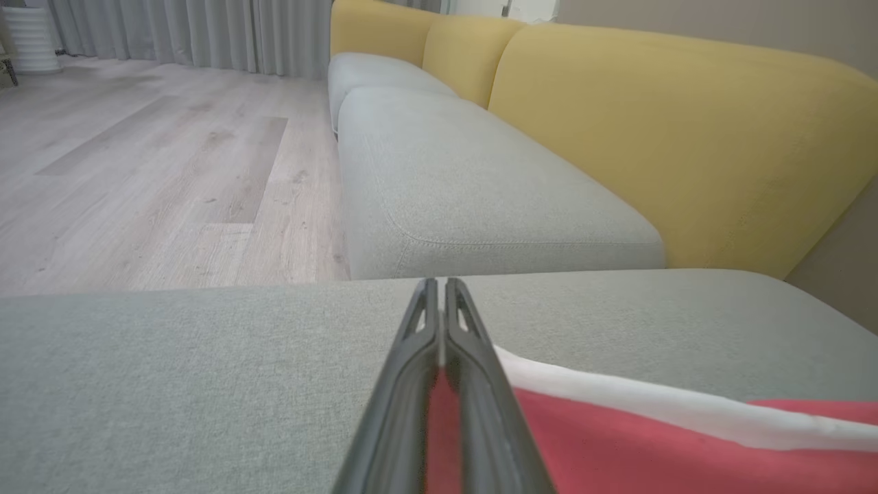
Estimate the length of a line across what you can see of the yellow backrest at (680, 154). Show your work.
True span ≈ 45.0 cm
Endpoints: (667, 255), (696, 39)
Apparent span = √((696 - 667)² + (255 - 39)²) = 218 px
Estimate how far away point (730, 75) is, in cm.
57.8
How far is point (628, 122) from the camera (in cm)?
76.3
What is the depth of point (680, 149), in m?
0.649
